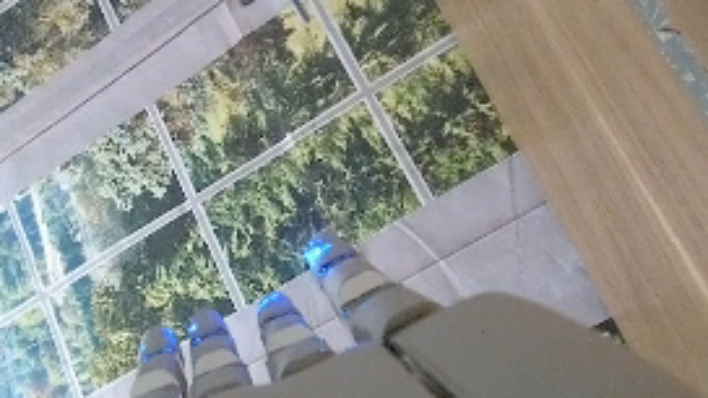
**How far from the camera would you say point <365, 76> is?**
I'd say 59.8 cm.

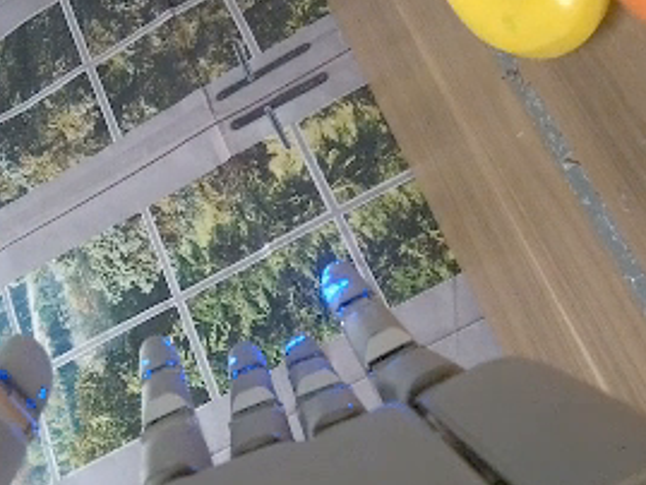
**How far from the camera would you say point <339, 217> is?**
I'd say 60.8 cm.

